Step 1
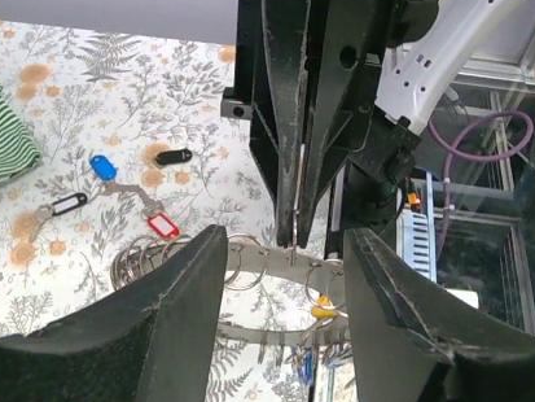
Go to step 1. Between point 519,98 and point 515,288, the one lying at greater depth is point 519,98.
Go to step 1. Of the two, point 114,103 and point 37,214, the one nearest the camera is point 37,214.
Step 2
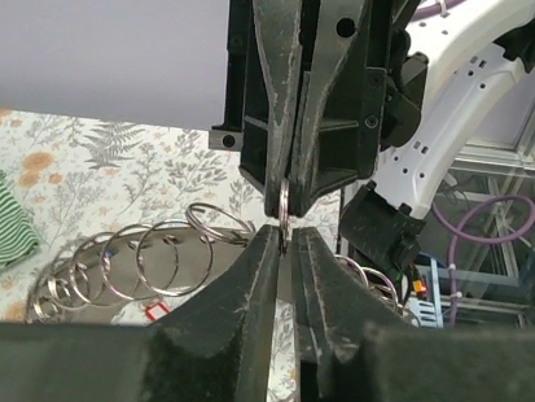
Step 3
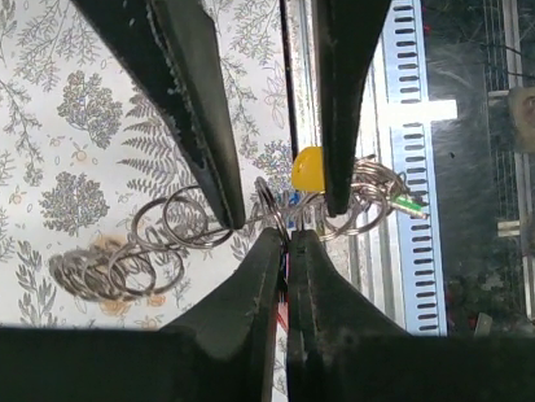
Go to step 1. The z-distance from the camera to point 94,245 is 61.5 cm.
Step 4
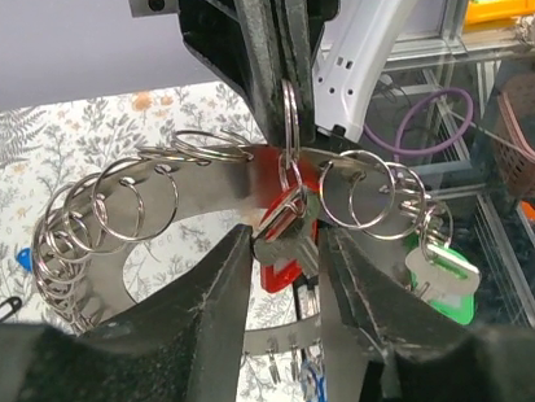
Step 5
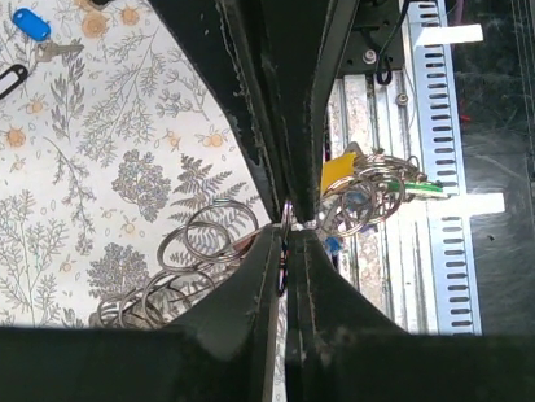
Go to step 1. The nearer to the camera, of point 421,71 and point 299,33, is point 299,33.
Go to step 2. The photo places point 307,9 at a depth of 19.0 cm.
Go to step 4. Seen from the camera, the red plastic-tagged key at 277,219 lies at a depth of 14.3 cm.
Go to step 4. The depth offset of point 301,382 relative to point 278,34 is 37.6 cm.
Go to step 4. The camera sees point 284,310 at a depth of 55.0 cm.
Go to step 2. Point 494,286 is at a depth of 64.2 cm.
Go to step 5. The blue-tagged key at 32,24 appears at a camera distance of 53.5 cm.
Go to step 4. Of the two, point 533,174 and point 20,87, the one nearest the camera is point 533,174.
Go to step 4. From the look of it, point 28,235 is 64.2 cm from the camera.
